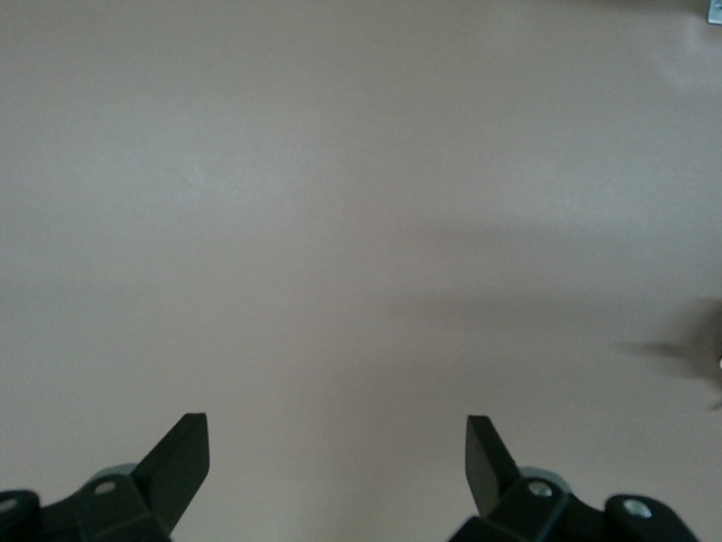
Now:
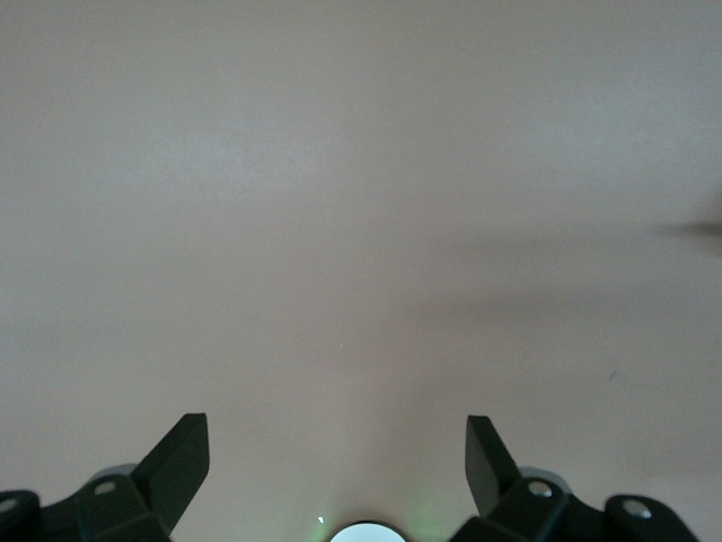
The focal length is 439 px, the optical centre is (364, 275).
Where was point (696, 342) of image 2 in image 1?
[649, 461]
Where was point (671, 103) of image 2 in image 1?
[638, 227]
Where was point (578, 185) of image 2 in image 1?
[543, 299]
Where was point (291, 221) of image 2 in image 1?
[245, 312]
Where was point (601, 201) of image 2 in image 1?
[566, 316]
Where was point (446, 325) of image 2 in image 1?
[400, 430]
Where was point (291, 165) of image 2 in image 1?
[249, 254]
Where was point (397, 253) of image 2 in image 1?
[355, 353]
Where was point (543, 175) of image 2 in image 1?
[509, 286]
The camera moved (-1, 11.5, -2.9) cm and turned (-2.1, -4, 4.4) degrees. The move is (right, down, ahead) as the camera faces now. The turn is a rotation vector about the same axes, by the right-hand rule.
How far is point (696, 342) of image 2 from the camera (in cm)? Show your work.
Match in image 1: (649, 461)
Lens distortion: small
With the camera's turn undone = (649, 461) rotated by (2.1, 4, -4.4) degrees = (704, 427)
Shift in y = 427 - 342 = 85 px
Pixels from centre = 427 - 275 = 152 px
Depth = (focal length × move down - pixels from centre × move ahead) / shift = (439 × 11.5 - 152 × (-2.9)) / 85 = (5048.5 - (-440.8)) / 85 = 5489.3 / 85 = 64.6 cm
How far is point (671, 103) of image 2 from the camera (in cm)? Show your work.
Match in image 1: (638, 227)
Lens distortion: small
With the camera's turn undone = (638, 227) rotated by (2.1, 4, -4.4) degrees = (679, 185)
Shift in y = 185 - 103 = 82 px
Pixels from centre = 185 - 275 = -90 px
Depth = (focal length × move down - pixels from centre × move ahead) / shift = (439 × 11.5 - (-90) × (-2.9)) / 82 = (5048.5 - 261) / 82 = 4787.5 / 82 = 58.4 cm
